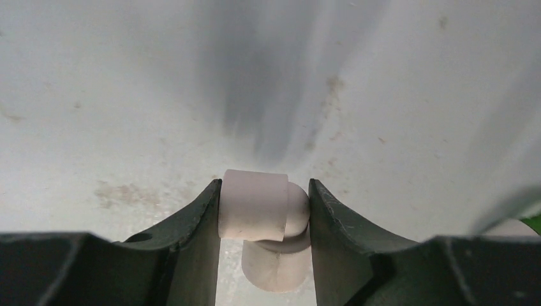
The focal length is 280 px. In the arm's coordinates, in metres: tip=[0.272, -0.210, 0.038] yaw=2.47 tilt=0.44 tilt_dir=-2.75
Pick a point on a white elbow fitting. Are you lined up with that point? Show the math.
White elbow fitting: pixel (263, 210)
Where the gripper would land: (267, 186)
Error right in the image ~ -0.009 m
Error up in the image ~ 0.010 m (as if seen from straight overhead; perspective puts the point's pixel below the landing spot)
Image right, in the arm's axes = (cos(yaw), sin(yaw)) = (cos(2.47), sin(2.47)) = (-0.783, 0.622)
Image up, in the arm's axes = (-sin(yaw), cos(yaw)) = (-0.622, -0.783)
Move = error right * image right + error up * image up = -0.009 * (-0.783, 0.622) + 0.010 * (-0.622, -0.783) = (0.001, -0.013) m
Goal = tip + move = (0.272, -0.210) + (0.001, -0.013) = (0.273, -0.223) m
Length of the move = sqrt(0.001**2 + (-0.013)**2) = 0.013 m
Lined up (within 0.02 m)? 0.013 < 0.02, so yes
